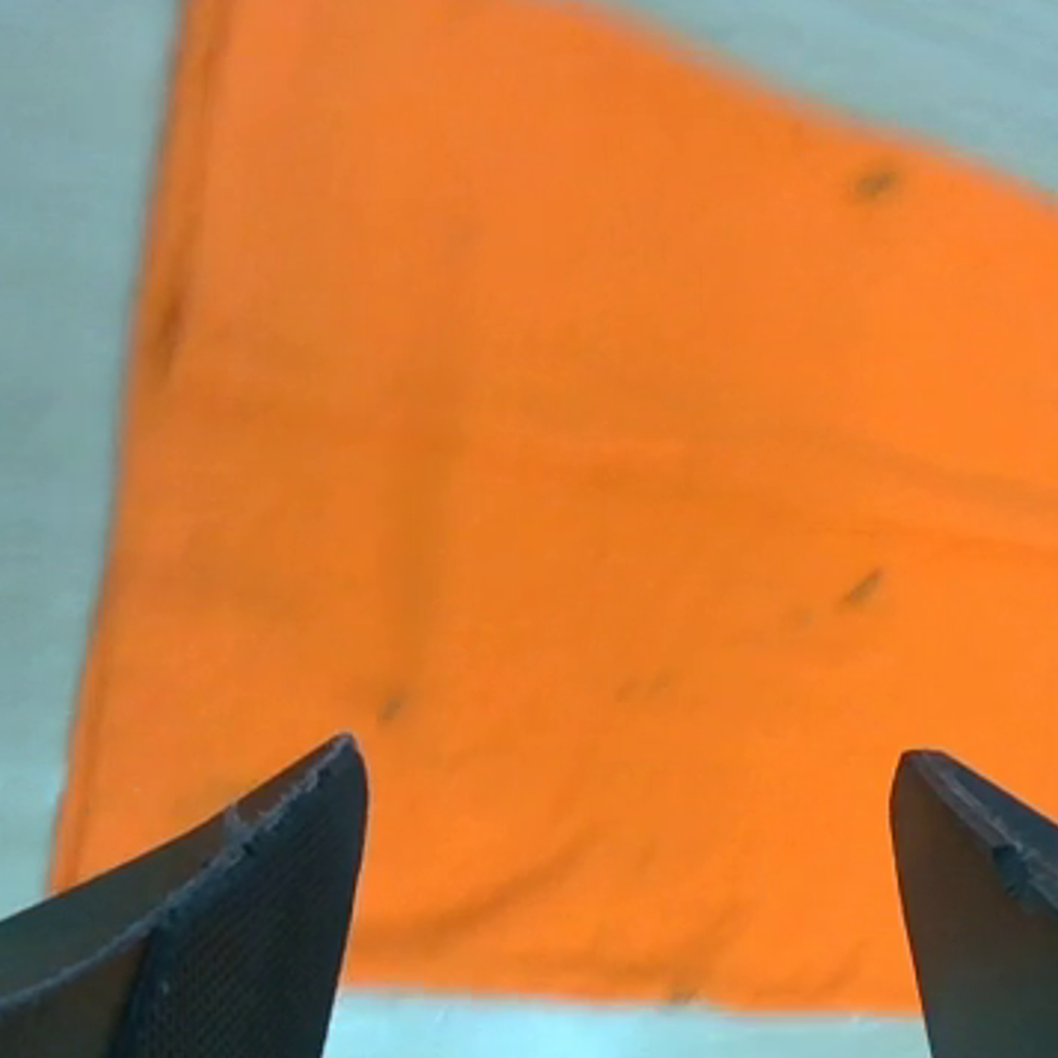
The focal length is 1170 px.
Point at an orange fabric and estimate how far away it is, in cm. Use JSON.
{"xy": [638, 440], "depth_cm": 35.7}
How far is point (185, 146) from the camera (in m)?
0.301
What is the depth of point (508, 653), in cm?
34.3
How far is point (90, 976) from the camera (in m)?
0.077
